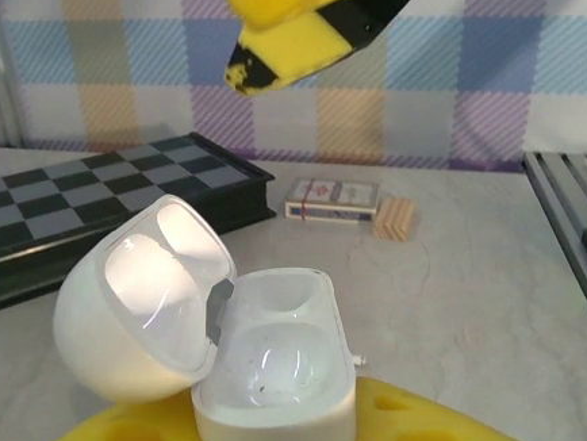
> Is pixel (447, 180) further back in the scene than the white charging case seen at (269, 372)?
yep
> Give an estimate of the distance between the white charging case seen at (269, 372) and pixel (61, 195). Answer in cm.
roughly 47.5 centimetres
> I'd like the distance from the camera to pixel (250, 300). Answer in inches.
It's 3.4 inches away.
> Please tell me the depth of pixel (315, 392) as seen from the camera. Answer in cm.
Approximately 6.3 centimetres.
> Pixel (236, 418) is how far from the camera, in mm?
It's roughly 60 millimetres from the lens.
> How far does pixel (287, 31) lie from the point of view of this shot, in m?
The camera is 0.255 metres from pixel (287, 31).
